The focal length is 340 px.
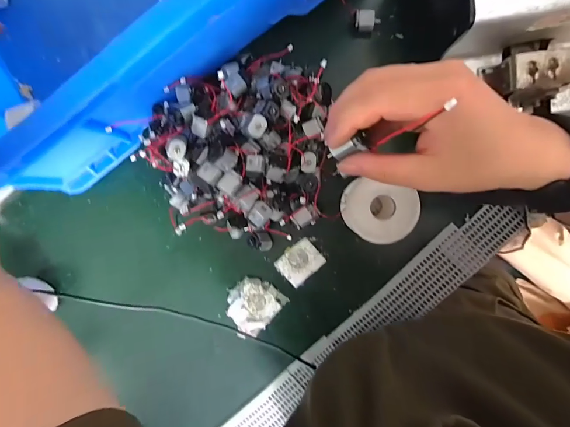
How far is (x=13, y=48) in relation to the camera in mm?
385

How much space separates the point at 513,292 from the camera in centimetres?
51.2

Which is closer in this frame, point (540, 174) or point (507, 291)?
point (540, 174)

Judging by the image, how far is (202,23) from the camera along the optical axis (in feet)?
0.81

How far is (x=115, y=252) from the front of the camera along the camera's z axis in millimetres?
387

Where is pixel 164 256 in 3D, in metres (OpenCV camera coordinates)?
(-0.135, 0.048, 0.385)

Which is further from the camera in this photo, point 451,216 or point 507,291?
point 507,291

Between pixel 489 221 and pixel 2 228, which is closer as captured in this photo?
pixel 489 221

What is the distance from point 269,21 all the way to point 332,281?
10.71 inches

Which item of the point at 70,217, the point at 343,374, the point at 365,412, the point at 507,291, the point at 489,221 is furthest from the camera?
the point at 507,291

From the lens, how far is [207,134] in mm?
312

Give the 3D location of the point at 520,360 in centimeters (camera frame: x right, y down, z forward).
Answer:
(15.8, 9.9, 22.9)

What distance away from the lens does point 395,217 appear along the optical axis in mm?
301

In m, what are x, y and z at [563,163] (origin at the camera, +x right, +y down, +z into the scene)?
(0.153, -0.028, 0.188)

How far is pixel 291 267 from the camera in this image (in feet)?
1.24

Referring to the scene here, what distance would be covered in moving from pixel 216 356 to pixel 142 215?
17.9cm

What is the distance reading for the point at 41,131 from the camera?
0.836 feet

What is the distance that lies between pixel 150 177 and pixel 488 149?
0.33 metres

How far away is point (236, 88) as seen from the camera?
1.051ft

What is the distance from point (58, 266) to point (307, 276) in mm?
289

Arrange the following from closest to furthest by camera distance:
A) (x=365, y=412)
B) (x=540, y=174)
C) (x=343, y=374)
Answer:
(x=540, y=174) < (x=365, y=412) < (x=343, y=374)

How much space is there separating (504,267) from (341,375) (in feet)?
3.14

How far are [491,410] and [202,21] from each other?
1.029 ft
